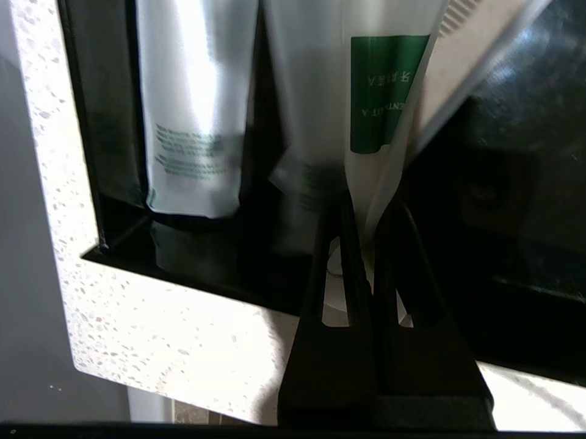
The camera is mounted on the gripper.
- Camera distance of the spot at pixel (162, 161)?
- 0.15 m.
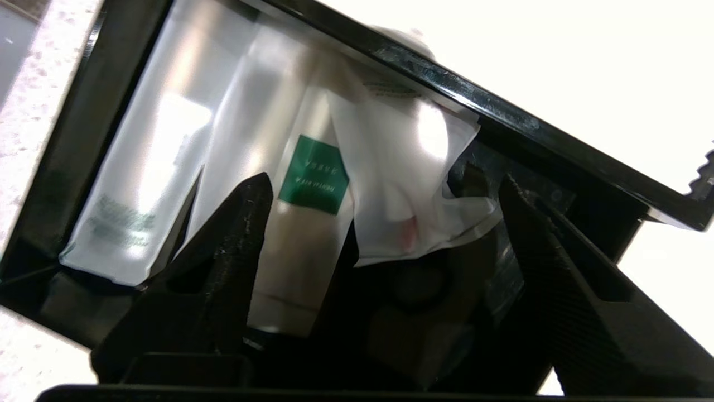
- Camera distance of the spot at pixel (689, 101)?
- 0.14 m.
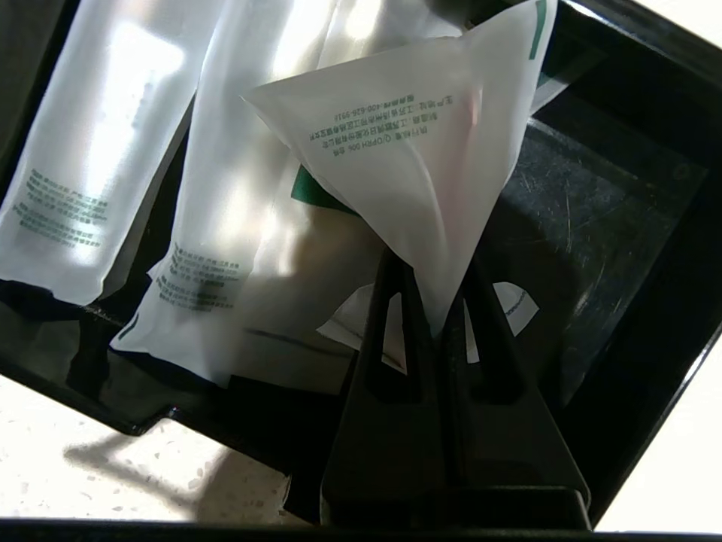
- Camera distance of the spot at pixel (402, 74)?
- 0.11 m.
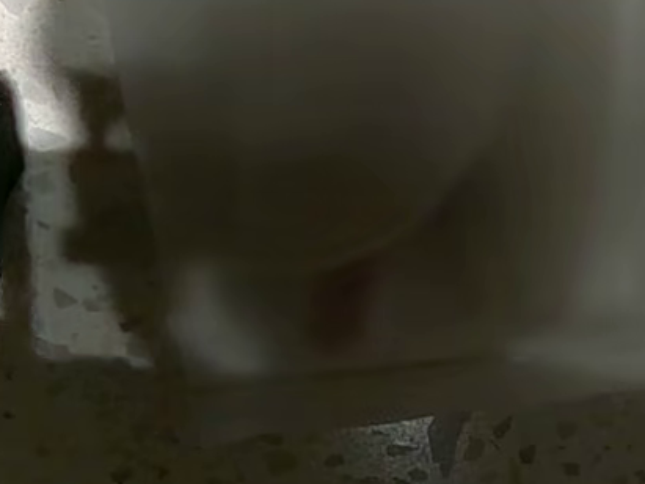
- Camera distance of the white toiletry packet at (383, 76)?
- 0.12 m.
